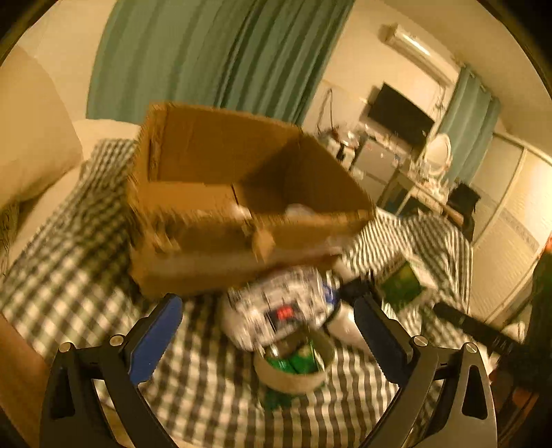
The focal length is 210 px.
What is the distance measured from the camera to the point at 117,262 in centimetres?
17.6

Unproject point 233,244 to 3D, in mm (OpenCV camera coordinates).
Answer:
(-25, 6, 150)

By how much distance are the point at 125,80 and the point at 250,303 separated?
112.1 cm

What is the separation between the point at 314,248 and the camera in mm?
219

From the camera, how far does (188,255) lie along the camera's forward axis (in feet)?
0.47

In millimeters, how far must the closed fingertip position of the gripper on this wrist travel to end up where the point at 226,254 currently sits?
47

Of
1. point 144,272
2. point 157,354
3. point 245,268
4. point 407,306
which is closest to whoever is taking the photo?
point 157,354

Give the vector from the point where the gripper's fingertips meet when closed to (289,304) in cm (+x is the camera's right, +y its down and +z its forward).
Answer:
(2.4, 3.9, 8.7)

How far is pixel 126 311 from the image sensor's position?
15.5cm

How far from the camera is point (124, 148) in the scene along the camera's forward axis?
1.048ft

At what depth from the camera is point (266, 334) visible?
0.19 meters

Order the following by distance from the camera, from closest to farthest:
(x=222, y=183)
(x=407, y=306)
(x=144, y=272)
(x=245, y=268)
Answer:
(x=144, y=272)
(x=245, y=268)
(x=407, y=306)
(x=222, y=183)

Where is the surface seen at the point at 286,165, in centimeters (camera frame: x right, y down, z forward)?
(3.7, -14.0, 40.6)

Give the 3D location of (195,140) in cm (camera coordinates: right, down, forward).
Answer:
(-11.4, -14.9, 29.5)

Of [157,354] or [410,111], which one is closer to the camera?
[157,354]

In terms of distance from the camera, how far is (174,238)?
0.409ft

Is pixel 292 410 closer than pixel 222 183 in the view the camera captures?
Yes

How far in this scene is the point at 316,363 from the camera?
0.607 ft

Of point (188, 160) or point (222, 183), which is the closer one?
point (188, 160)

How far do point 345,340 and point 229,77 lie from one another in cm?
228.9

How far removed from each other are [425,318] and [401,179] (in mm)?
1954

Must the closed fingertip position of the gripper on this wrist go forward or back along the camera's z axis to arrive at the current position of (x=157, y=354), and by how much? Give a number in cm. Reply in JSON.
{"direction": "back", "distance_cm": 5.9}

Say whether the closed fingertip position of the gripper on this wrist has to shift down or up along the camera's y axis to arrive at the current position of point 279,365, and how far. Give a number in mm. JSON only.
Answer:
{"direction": "down", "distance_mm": 93}

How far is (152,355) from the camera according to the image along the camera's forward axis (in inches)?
2.67

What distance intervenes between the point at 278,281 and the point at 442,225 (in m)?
0.56

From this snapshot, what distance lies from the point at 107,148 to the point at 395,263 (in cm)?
57.9

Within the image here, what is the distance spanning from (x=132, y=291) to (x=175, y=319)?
142mm
